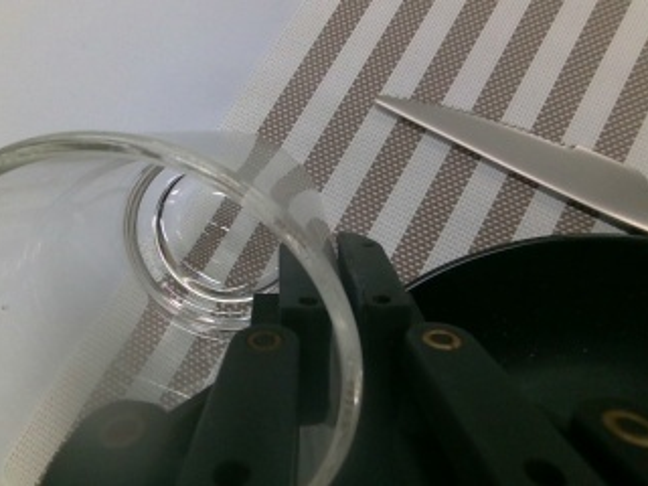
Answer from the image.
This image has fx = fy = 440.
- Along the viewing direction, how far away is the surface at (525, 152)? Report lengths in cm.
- I'd estimate 17.1 cm.
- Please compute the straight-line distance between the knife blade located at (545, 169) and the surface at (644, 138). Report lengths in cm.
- Straight line: 4.1 cm.
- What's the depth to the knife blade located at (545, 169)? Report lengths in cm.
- 16.9 cm from the camera.
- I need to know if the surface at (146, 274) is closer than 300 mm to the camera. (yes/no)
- yes
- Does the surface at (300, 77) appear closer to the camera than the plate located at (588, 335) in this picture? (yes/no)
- no
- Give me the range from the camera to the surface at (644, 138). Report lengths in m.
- Roughly 0.175 m from the viewpoint.
